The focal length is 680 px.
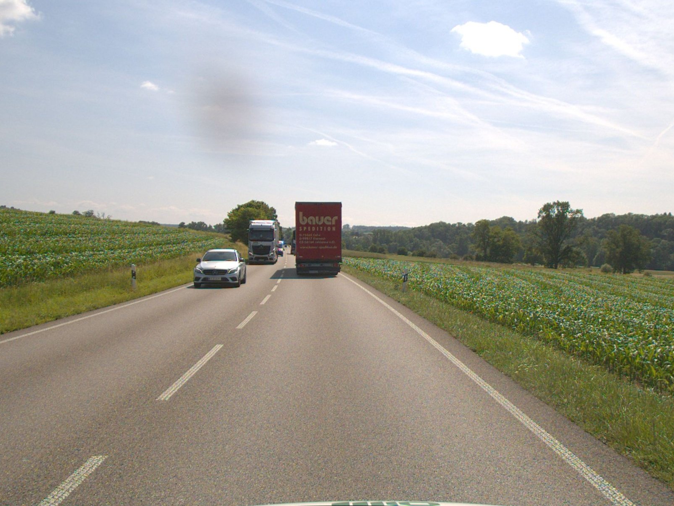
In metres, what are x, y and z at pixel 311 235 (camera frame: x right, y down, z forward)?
(-1.40, -0.91, 36.71)

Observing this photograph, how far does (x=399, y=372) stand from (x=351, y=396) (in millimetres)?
1576

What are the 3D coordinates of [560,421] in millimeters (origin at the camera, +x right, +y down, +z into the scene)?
(2011, 1440, 6080)

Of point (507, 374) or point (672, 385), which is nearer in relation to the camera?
point (507, 374)

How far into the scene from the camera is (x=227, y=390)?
7.49 metres

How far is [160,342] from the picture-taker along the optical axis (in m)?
11.3

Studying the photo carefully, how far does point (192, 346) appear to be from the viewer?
10716 millimetres

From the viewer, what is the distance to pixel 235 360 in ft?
30.8

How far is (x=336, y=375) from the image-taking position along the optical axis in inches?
328

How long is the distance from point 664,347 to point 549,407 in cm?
764

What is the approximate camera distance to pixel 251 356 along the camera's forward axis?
32.0 ft

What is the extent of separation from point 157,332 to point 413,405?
7.11 m

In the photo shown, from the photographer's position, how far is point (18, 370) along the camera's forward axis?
8.65 m

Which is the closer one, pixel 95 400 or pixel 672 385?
pixel 95 400

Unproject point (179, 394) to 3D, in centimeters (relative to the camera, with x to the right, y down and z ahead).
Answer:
(-164, 142, 716)

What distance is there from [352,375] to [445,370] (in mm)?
1275

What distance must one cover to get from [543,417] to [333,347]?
15.7ft

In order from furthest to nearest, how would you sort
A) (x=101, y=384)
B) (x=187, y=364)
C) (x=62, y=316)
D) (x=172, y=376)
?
(x=62, y=316)
(x=187, y=364)
(x=172, y=376)
(x=101, y=384)

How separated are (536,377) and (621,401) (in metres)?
1.71

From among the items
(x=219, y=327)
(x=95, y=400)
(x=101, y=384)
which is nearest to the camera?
(x=95, y=400)

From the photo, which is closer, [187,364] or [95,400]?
[95,400]

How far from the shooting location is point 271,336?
1203 cm

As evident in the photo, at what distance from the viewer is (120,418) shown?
20.2 feet
